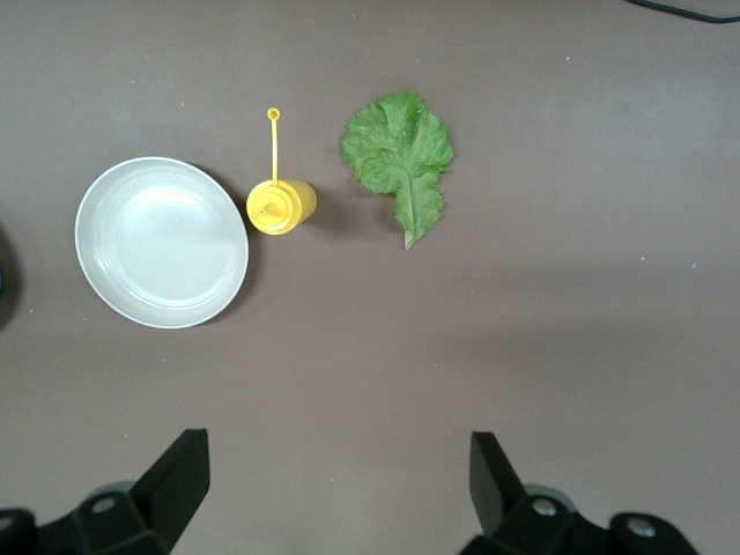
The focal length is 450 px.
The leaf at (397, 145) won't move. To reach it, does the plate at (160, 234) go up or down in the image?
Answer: up
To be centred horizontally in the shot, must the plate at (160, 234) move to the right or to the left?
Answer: right
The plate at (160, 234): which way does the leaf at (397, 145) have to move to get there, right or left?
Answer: left
